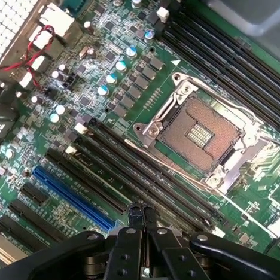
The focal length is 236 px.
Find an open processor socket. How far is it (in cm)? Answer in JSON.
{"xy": [201, 135], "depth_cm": 20.9}
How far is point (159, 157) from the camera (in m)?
0.213
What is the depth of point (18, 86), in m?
0.215
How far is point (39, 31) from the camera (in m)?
0.184
